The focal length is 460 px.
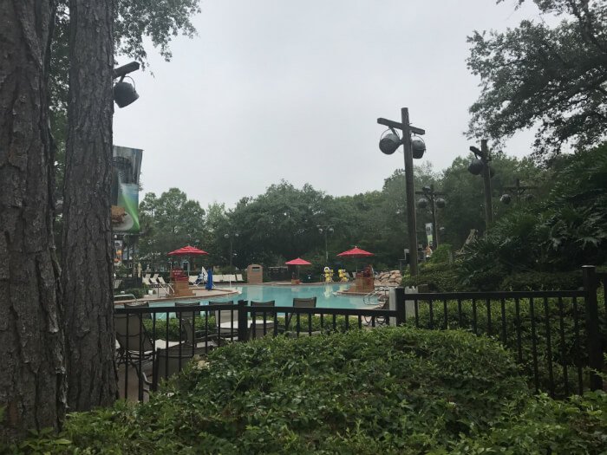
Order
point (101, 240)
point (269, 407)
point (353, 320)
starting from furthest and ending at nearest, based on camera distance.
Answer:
1. point (353, 320)
2. point (101, 240)
3. point (269, 407)

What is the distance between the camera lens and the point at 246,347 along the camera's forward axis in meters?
2.68

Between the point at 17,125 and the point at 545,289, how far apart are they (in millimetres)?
6618

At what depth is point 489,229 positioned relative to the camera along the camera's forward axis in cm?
1048

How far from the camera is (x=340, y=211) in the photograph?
1820 inches

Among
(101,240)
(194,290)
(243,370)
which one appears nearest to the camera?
(243,370)

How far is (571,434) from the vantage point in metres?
1.60

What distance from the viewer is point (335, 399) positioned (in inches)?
79.4

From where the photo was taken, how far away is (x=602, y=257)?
279 inches

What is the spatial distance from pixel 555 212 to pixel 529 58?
8.32 metres

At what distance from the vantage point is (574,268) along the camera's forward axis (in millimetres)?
7215

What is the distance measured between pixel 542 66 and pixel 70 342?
1514 cm

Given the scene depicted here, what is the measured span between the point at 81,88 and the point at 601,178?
829 cm

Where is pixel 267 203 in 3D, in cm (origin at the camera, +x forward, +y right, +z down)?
(4641, -365, -246)

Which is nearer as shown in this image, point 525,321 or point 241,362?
point 241,362

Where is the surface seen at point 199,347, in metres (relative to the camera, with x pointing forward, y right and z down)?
(6.84, -1.55, 1.80)

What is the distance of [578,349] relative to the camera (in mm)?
3443

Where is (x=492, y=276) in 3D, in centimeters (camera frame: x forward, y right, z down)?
(780, 323, 84)

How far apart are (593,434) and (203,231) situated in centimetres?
5989

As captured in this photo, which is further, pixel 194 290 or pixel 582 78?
pixel 194 290

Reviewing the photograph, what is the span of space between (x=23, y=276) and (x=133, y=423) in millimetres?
766

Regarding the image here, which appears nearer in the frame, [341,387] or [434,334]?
[341,387]

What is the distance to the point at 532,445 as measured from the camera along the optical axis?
1.53 meters
